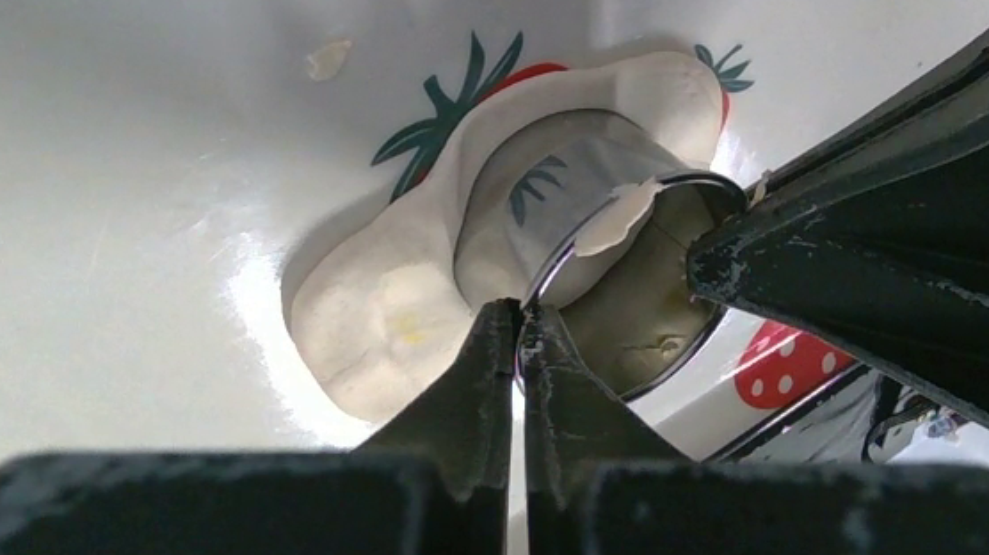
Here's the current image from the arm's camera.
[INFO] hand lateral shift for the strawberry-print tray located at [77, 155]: left by 2.7 inches
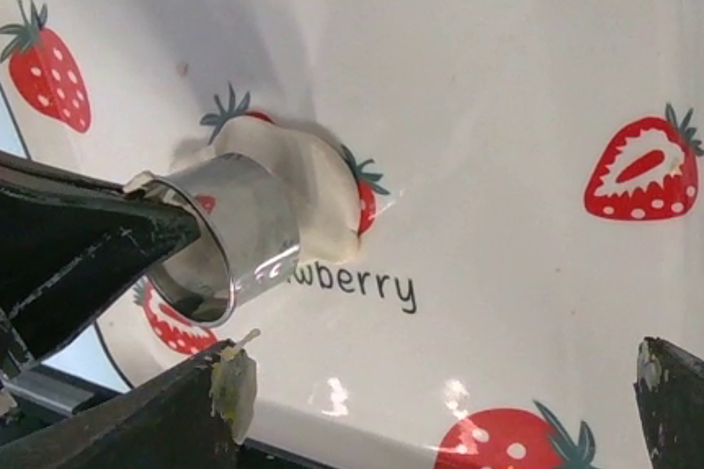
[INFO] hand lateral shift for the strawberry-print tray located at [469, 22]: right by 0.3 inches
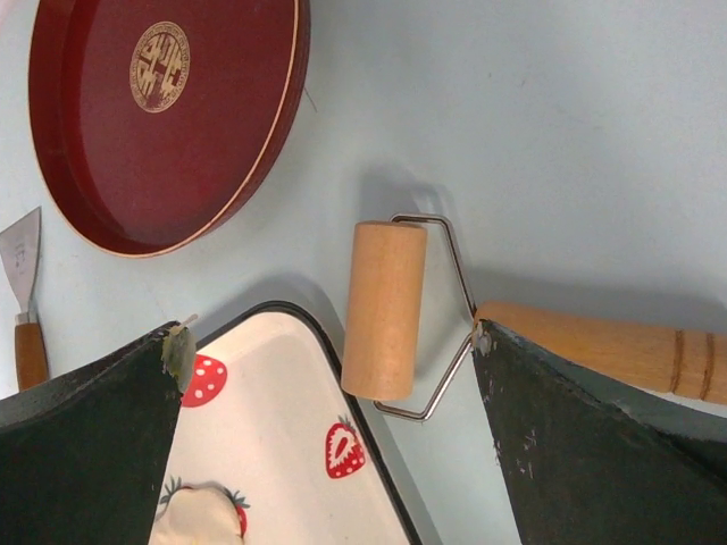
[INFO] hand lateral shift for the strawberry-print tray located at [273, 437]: left by 1.6 inches
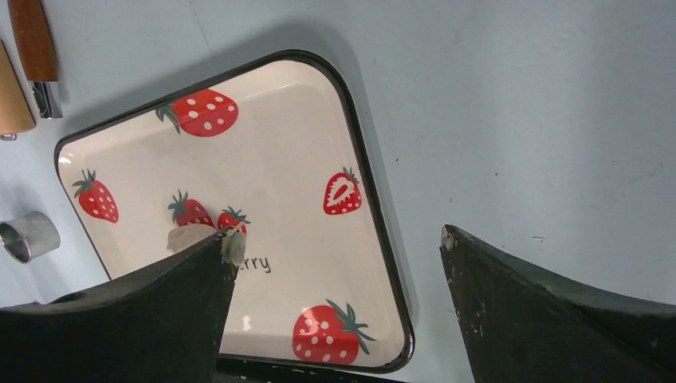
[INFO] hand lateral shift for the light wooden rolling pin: left by 13.7 inches
